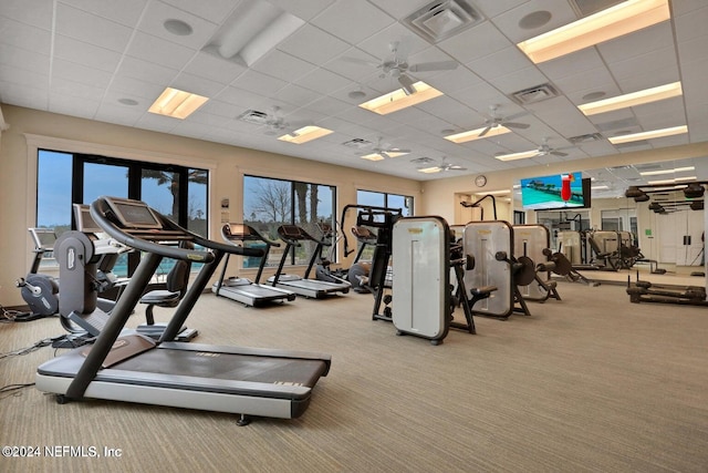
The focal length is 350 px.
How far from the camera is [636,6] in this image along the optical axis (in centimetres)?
339

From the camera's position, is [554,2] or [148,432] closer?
[148,432]

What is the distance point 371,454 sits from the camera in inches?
69.2

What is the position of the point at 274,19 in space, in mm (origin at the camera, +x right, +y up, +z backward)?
(-822, 2253, -3666)

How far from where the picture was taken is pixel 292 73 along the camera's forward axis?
4.50 m

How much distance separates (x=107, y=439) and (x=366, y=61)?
3.80 metres

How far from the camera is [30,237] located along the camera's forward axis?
550 cm

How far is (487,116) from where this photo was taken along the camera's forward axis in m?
6.04

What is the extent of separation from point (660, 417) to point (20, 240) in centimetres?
782

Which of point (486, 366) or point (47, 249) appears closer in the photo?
point (486, 366)

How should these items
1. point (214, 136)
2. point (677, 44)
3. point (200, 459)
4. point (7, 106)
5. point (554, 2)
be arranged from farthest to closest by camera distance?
1. point (214, 136)
2. point (7, 106)
3. point (677, 44)
4. point (554, 2)
5. point (200, 459)

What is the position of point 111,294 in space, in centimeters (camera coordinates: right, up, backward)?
(-362, -86, -527)

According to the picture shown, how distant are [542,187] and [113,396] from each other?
1011 centimetres

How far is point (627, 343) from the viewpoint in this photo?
11.8ft

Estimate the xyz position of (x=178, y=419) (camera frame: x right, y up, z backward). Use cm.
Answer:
(-103, -107, -207)

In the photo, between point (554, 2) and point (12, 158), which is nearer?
point (554, 2)

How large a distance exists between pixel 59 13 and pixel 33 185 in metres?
3.52

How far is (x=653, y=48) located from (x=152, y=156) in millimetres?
7681

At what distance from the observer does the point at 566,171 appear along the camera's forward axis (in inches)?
360

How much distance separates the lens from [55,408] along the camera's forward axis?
218 centimetres

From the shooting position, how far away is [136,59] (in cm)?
408

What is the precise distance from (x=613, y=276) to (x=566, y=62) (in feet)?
19.8

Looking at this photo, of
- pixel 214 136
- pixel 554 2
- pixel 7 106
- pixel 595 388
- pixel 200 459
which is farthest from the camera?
pixel 214 136
